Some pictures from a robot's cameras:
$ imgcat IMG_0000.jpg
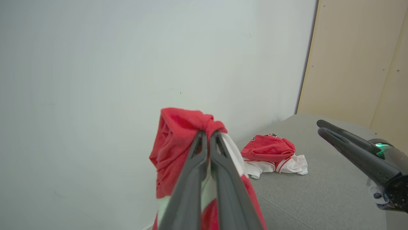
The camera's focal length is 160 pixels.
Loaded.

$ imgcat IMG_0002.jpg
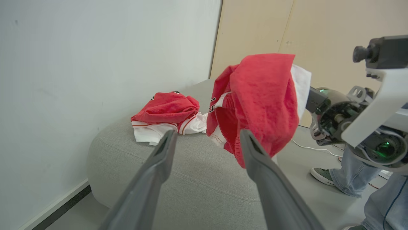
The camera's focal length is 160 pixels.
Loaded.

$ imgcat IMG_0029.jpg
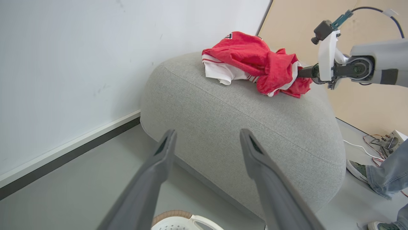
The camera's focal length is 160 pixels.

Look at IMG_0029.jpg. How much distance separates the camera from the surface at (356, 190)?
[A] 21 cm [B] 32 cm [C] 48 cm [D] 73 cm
D
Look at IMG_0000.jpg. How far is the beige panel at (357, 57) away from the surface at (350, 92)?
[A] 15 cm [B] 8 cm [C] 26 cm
C
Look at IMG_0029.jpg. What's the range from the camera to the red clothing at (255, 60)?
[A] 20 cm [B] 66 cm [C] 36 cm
C
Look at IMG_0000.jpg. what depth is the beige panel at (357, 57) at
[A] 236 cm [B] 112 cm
B
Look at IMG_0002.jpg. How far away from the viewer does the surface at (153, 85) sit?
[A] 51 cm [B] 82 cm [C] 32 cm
B
